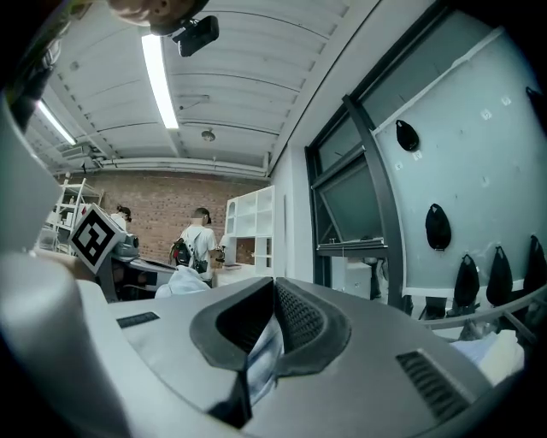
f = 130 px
From the viewpoint of this photo, the spot at pixel x=159, y=202 is seven feet away.
Between the spot at pixel x=352, y=292 and the spot at pixel x=213, y=173, the lens is nearest to the spot at pixel x=352, y=292.
The distance from the camera to the spot at pixel x=229, y=175 is nine feet.
Looking through the camera, the spot at pixel x=193, y=202 is about seven feet away.
Between the spot at pixel x=213, y=173 and the spot at pixel x=193, y=202, the distance is two feet.
The range from the camera to the spot at pixel x=343, y=185 is four feet.
The distance between the lens and the spot at pixel x=336, y=283 is four feet.
